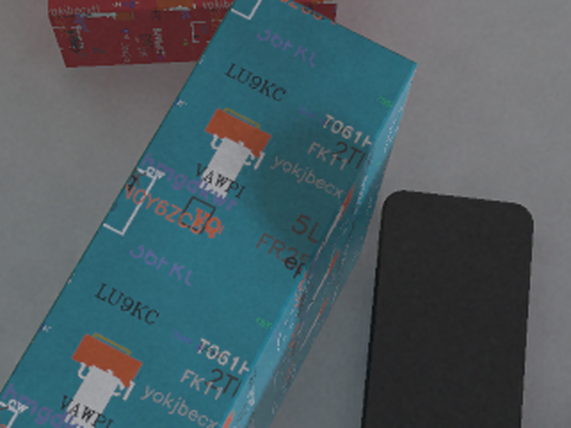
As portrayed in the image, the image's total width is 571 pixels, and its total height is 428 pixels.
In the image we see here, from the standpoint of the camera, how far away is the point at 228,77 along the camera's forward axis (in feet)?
1.263

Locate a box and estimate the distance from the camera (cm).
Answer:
(203, 283), 36.8 cm

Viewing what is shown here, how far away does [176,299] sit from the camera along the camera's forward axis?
0.367 m

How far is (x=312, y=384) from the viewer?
1.920 ft

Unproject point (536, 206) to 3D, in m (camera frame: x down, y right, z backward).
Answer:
(-0.003, 0.113, -0.610)

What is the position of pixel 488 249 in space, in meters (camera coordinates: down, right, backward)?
(0.016, 0.089, -0.595)

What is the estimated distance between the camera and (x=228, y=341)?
364 mm

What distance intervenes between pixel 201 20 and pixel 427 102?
11.3 centimetres

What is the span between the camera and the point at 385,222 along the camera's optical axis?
59.8cm

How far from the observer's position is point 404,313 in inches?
23.08

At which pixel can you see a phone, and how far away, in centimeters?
(445, 359), 58.1 centimeters

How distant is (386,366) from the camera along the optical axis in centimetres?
58.0

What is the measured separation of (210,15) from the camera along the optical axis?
57.7cm
